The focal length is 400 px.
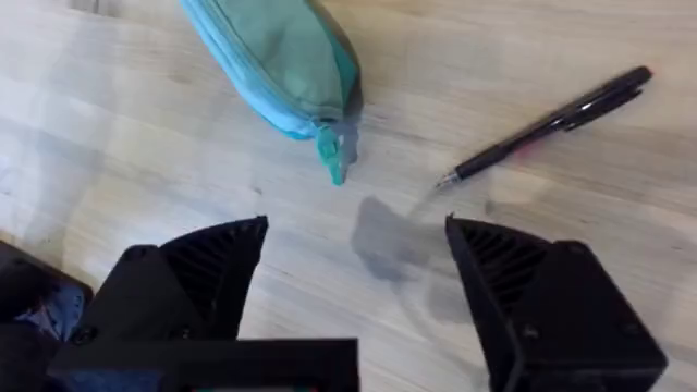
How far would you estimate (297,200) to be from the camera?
338mm

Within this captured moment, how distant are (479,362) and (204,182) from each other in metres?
0.279

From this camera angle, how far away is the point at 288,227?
0.344m

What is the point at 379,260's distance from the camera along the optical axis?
31.6 centimetres

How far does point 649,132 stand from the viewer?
0.812 ft

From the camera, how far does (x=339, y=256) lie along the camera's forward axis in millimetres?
328

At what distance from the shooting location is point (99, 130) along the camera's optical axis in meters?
0.415

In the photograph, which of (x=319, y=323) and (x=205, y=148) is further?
(x=205, y=148)

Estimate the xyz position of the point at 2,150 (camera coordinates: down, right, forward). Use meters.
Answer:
(-0.047, -0.417, 0.474)

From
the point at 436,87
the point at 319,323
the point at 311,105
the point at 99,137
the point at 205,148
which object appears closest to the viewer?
the point at 311,105

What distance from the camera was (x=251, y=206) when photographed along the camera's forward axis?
0.355m

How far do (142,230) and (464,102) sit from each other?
13.07 inches

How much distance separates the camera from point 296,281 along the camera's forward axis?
345mm

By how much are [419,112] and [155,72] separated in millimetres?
260

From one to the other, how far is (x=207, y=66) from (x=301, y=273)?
0.204 m

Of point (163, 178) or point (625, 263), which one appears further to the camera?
point (163, 178)

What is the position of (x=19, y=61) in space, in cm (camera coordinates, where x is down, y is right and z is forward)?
(-14.6, -37.9, 45.2)

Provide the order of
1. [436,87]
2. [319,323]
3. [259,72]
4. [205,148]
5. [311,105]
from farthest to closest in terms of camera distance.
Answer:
1. [205,148]
2. [319,323]
3. [436,87]
4. [311,105]
5. [259,72]

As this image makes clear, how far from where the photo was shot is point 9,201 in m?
0.478

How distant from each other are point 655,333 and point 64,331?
553 millimetres

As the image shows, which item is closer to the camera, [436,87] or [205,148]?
[436,87]

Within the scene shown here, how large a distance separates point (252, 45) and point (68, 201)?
1.103 ft

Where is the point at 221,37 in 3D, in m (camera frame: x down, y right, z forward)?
(-0.092, -0.079, 0.240)
